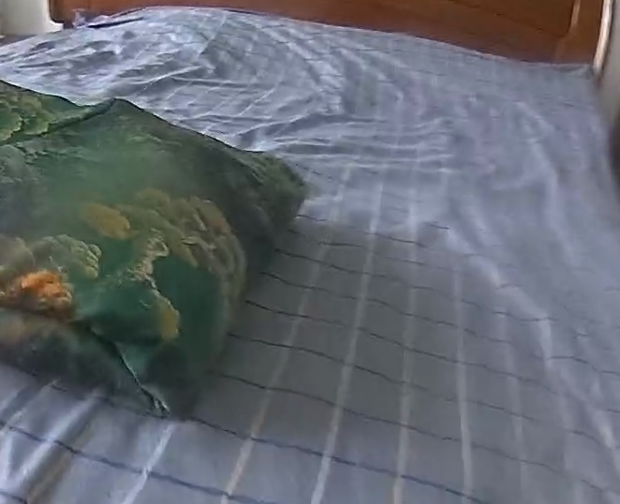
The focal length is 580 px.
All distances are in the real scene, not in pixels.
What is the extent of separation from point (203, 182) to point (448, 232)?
30.8 centimetres

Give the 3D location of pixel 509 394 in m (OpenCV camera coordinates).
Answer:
(0.149, 0.098, 0.398)

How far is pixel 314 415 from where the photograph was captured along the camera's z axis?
0.345m

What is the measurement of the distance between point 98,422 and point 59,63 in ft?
2.781

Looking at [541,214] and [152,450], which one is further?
[541,214]

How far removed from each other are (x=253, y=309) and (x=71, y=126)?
20.0cm

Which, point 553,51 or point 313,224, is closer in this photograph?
point 313,224

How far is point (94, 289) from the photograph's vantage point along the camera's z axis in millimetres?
323

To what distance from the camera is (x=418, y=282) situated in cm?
52.6

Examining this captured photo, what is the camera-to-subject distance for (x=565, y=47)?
1.456 metres

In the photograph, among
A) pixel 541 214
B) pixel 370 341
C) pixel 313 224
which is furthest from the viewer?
pixel 541 214

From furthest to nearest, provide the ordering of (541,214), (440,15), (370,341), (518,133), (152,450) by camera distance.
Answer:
(440,15) → (518,133) → (541,214) → (370,341) → (152,450)

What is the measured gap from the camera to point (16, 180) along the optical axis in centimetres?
34.2

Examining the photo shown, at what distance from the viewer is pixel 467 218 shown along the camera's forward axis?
68.1cm

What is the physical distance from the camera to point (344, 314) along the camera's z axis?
46.1 centimetres

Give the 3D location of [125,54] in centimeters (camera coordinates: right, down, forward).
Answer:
(-33.7, -39.3, 103.5)

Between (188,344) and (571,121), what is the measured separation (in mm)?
1123

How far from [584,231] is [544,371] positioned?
0.396m

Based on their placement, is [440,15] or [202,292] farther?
[440,15]

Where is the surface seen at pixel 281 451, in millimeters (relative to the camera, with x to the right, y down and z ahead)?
(-14, 111, 309)

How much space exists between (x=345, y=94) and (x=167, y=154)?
0.696 meters

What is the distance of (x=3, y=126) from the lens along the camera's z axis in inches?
15.13

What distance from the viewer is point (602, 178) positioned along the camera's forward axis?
3.274 ft
